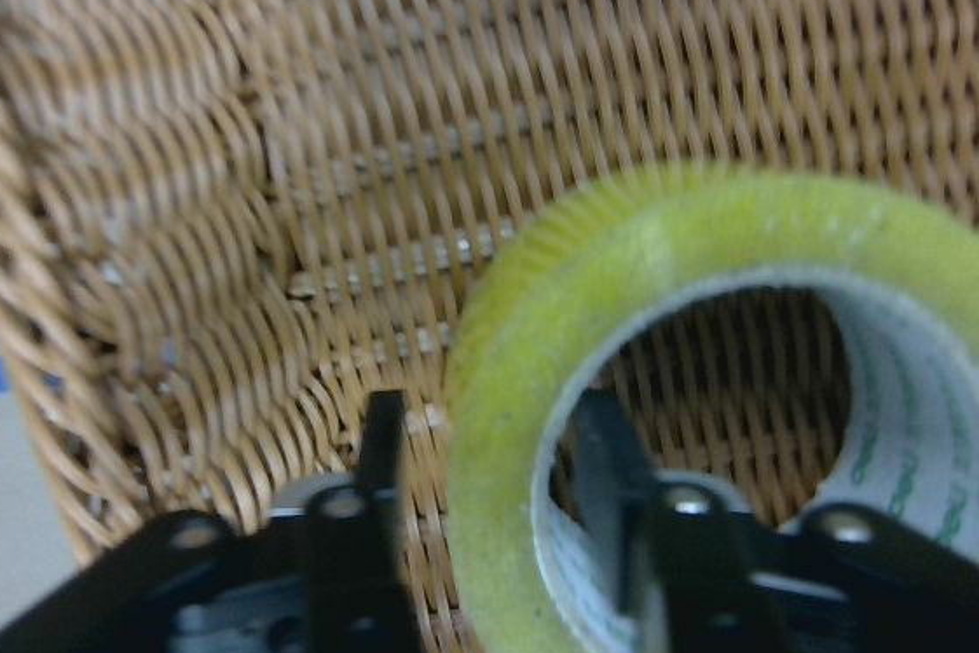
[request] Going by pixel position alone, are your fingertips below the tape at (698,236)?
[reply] yes
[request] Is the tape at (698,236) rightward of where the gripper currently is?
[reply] yes
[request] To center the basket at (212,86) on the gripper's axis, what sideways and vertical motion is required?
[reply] 0.063 m to the left; 0.067 m up
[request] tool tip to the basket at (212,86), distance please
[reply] 0.099 m
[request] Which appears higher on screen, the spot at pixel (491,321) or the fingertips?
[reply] the spot at pixel (491,321)
